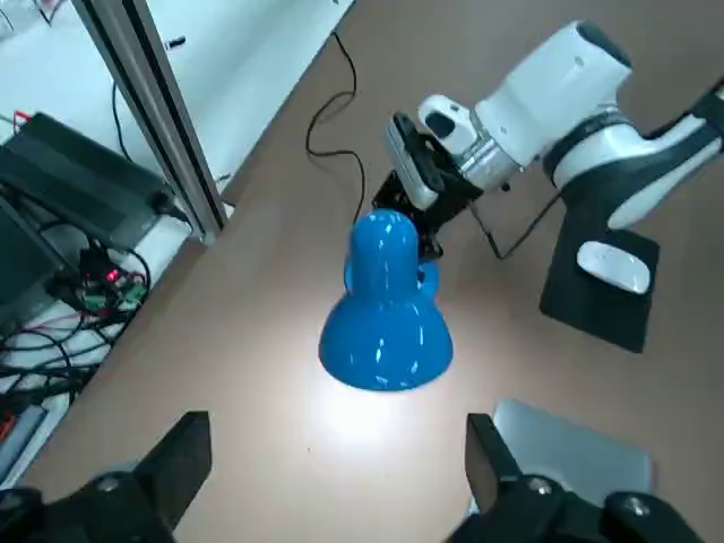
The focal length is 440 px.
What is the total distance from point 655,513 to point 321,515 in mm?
513

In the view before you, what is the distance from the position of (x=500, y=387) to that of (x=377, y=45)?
0.687 meters

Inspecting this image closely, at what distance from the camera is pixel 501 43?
2.939 feet

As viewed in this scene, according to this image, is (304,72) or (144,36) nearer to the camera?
(144,36)

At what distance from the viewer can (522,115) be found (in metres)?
0.444

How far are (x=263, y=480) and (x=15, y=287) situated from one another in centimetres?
39.9

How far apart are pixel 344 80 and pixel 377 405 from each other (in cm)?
59.3

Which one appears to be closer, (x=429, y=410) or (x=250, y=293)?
(x=429, y=410)

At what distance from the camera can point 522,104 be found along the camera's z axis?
443 mm

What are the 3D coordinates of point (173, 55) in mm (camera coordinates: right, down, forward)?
(-361, -421, 826)

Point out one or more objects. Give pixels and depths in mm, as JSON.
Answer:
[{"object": "metal post", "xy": [160, 114], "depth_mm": 430}, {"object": "lampshade", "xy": [385, 306], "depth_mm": 327}]

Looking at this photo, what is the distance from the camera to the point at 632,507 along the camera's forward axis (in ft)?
0.289

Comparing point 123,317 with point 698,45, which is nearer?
point 123,317

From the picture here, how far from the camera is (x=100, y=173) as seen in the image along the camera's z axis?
637mm

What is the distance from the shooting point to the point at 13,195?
0.645 m

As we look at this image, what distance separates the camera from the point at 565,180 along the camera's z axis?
0.480 m

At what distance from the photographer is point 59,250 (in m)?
0.637

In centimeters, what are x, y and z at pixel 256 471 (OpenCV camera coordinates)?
(-13.4, 24.0, 54.2)
